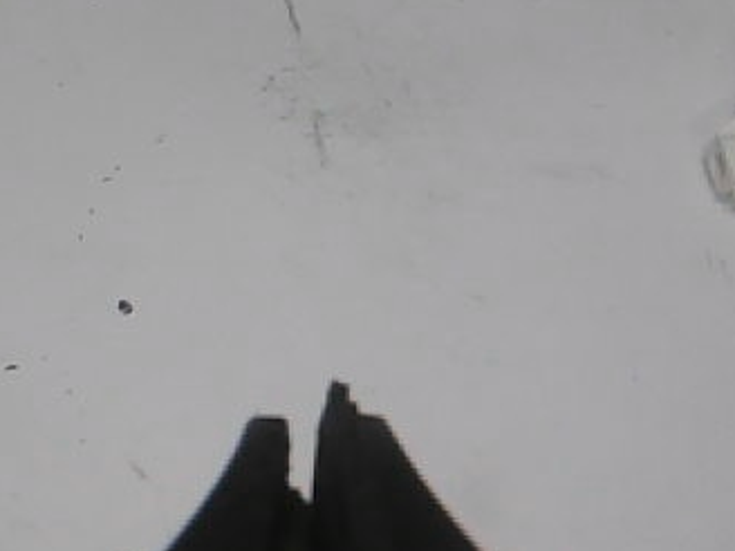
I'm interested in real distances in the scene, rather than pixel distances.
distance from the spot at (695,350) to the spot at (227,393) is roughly 14 centimeters
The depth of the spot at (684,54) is 38 centimeters.
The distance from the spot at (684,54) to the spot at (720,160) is 5 centimeters.
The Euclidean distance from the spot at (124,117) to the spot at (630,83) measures 17 centimeters.
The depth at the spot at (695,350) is 33 centimeters.
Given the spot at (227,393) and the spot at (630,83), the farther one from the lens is the spot at (630,83).
